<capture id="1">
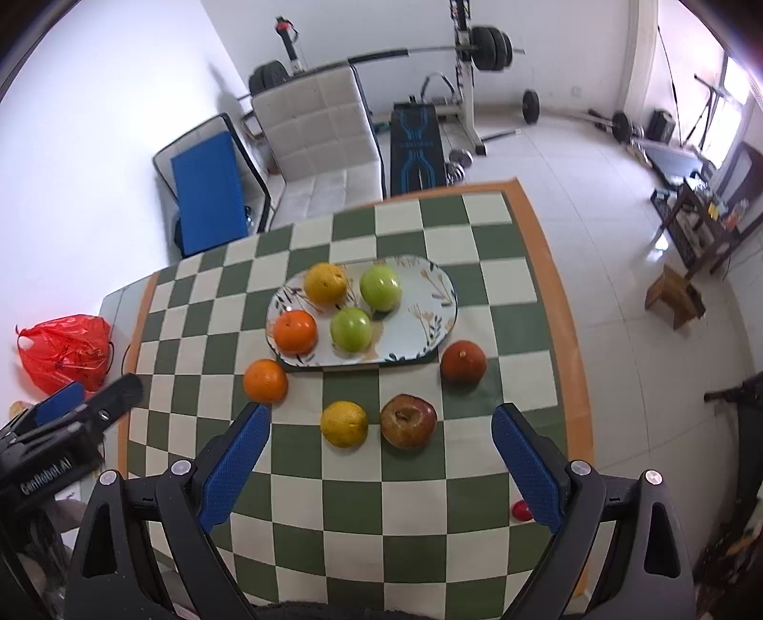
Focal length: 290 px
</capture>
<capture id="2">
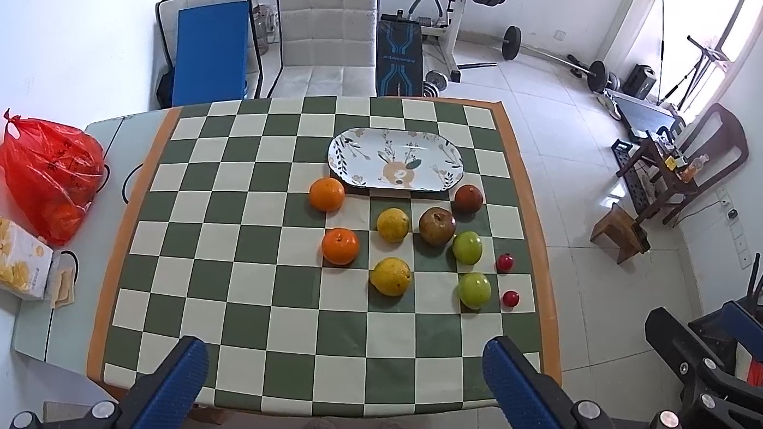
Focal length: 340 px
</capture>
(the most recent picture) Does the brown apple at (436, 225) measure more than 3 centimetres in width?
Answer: yep
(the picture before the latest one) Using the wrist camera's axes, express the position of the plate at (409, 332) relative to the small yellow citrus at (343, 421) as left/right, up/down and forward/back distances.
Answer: 8.0 centimetres right / 9.7 centimetres up / 6.8 centimetres forward
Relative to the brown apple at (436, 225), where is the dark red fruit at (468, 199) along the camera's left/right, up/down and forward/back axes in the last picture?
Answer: 7.0 centimetres right / 5.1 centimetres up / 3.3 centimetres forward
